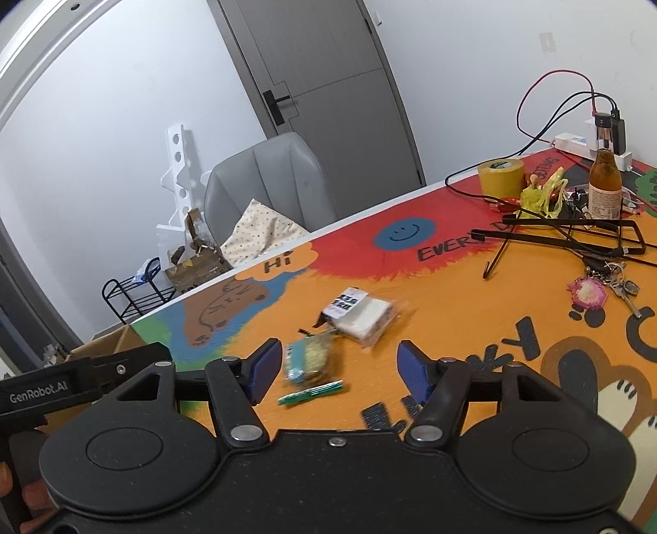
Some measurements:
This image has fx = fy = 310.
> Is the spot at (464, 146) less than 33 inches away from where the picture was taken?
No
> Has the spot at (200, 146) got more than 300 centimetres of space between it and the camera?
No
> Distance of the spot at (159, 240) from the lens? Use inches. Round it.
Roughly 65 inches.
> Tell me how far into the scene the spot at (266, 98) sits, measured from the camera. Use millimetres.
Approximately 1616 millimetres.
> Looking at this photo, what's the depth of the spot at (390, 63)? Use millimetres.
1569 millimetres.
